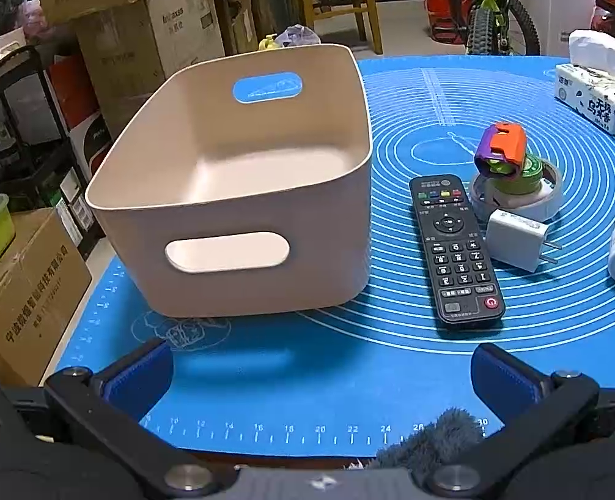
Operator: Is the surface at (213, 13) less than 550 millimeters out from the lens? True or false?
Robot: False
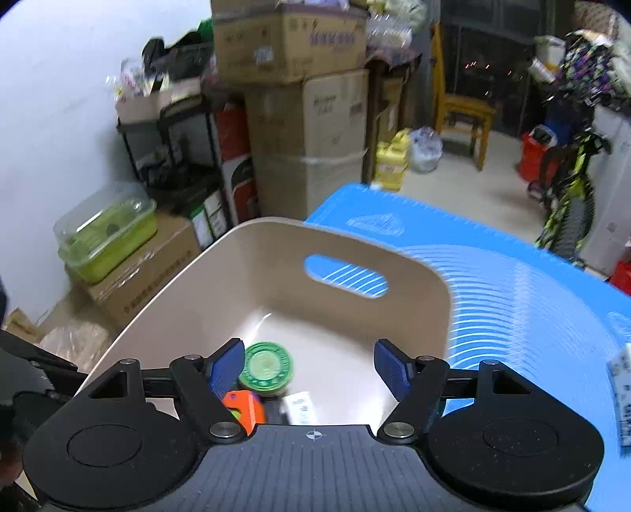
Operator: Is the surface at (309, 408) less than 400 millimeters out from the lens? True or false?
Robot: True
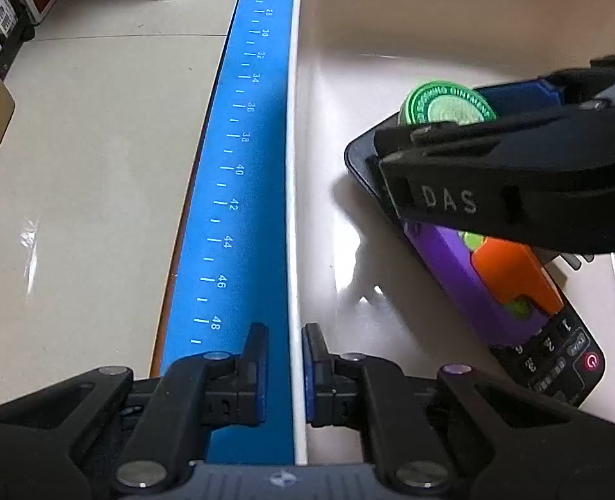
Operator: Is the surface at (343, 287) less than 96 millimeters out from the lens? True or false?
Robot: False
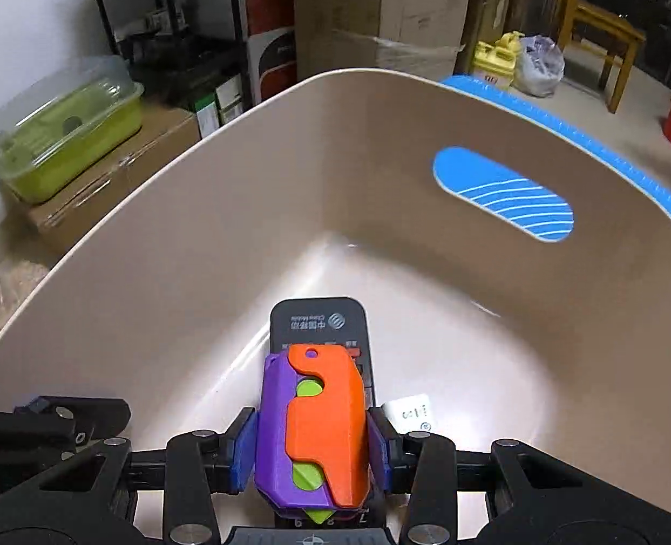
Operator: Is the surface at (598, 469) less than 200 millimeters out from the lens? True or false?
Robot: True
